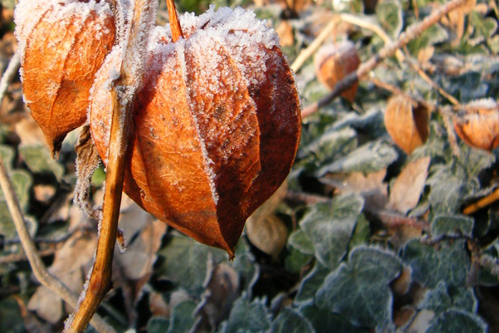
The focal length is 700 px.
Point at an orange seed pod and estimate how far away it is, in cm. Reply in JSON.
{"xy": [207, 124], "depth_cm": 15.4}
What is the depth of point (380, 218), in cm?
36.2
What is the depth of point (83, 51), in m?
0.173
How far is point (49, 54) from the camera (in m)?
0.176
